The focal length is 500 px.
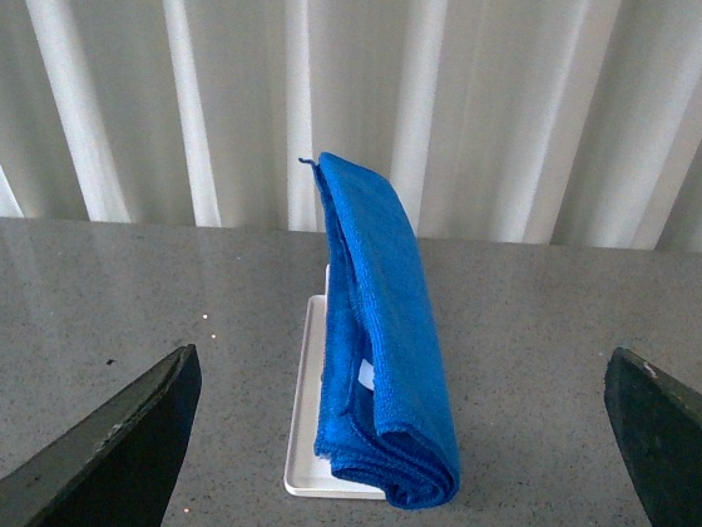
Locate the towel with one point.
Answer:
[384, 344]

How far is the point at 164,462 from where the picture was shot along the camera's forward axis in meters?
0.085

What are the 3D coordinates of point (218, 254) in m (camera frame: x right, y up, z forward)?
(-0.178, 0.013, 0.672)

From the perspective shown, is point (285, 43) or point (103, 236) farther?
point (103, 236)

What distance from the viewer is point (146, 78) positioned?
0.660 meters

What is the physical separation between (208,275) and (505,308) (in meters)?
0.367

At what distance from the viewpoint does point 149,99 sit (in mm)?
677

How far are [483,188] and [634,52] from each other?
249mm

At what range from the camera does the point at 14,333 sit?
0.522 m

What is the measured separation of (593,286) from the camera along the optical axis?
2.108ft

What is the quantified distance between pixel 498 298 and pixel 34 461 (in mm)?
588

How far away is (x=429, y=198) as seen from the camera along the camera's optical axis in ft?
2.304

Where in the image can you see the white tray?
(311,459)

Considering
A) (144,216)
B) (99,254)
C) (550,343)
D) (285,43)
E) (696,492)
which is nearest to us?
(696,492)

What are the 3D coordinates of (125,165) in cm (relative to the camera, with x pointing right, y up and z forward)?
(-31.6, 13.8, 69.9)

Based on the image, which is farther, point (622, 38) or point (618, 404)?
point (622, 38)

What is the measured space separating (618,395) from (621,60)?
2.183ft

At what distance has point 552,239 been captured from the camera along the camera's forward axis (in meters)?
0.775

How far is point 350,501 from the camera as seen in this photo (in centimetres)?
37.4
